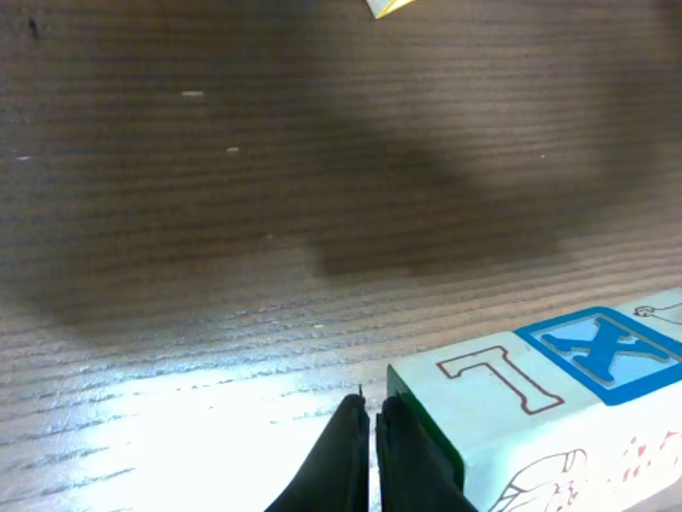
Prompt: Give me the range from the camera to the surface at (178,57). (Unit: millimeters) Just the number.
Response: 126

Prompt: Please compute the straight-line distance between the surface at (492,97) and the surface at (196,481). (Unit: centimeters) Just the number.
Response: 15

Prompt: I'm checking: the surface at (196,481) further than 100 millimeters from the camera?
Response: Yes.

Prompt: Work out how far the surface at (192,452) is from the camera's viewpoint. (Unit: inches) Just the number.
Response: 5

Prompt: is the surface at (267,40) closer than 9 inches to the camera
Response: Yes.

